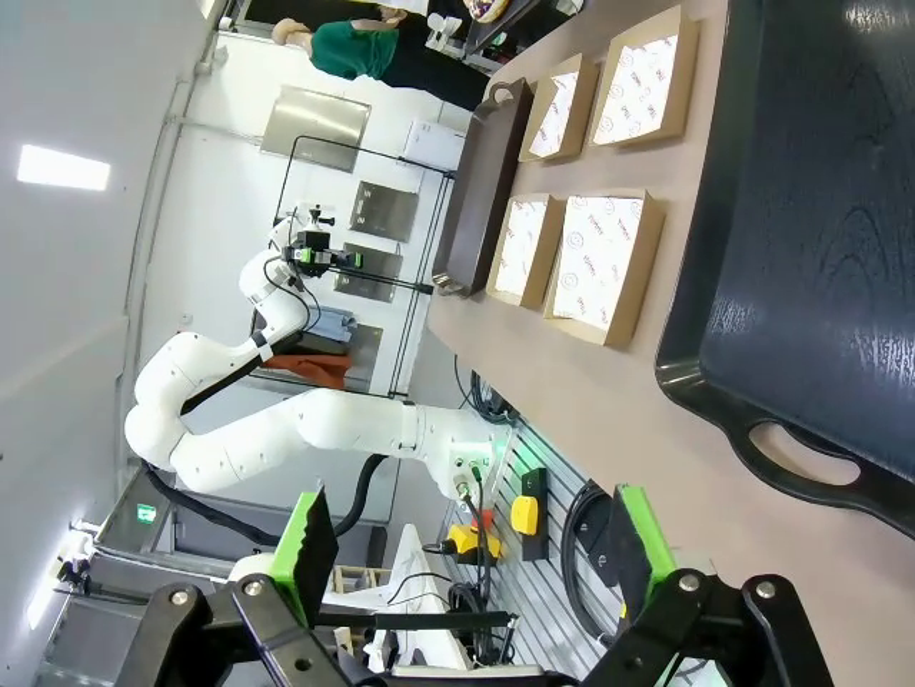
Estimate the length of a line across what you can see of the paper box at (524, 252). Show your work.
Actual size ≈ 15.0 cm
Endpoints: (511, 304), (540, 195)
Apparent size = √((540 - 511)² + (304 - 195)²) = 113 px
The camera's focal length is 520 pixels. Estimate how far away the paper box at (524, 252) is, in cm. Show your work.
Distance = focal length · actual size / apparent size = 520 · 15.0 / 113 = 69.0 cm
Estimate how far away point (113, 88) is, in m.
2.145
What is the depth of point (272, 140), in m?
3.699
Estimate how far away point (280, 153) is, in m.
3.751
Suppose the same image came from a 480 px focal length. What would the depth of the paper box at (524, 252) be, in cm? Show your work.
Distance = focal length · actual size / apparent size = 480 · 15.0 / 113 = 63.7 cm
